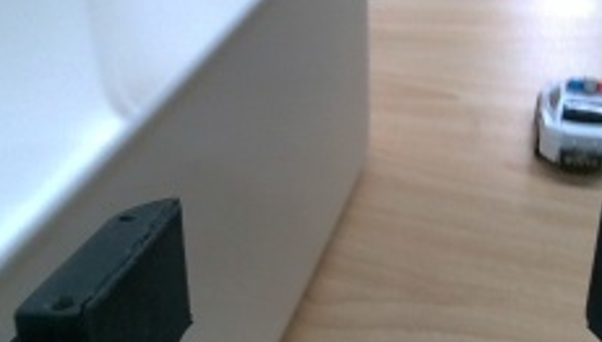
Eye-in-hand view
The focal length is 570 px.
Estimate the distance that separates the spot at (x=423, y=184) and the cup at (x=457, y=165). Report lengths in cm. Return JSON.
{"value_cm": null}
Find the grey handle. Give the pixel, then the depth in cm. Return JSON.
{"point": null, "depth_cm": null}
